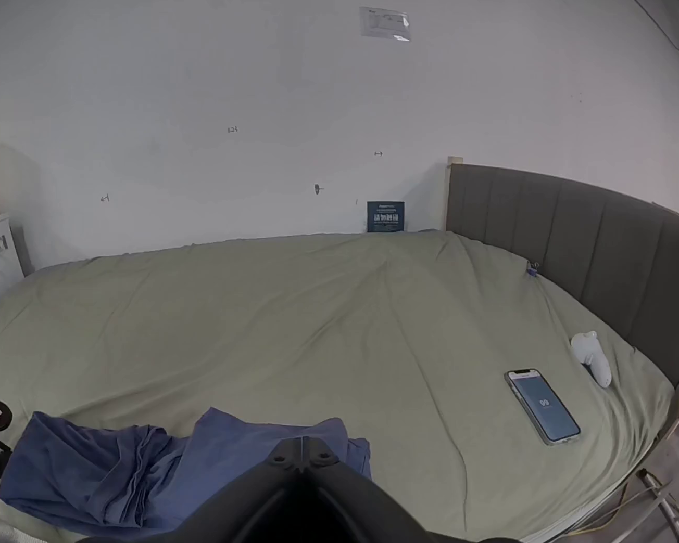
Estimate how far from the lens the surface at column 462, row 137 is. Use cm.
About 128 cm from the camera.

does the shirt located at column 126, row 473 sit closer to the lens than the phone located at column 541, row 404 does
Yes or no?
yes

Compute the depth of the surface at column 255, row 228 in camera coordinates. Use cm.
The depth is 126 cm.

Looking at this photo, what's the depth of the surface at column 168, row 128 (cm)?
104 cm.

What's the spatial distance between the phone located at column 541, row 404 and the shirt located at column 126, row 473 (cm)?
Estimated: 54 cm.

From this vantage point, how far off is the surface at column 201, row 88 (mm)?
Roughly 1012 mm.

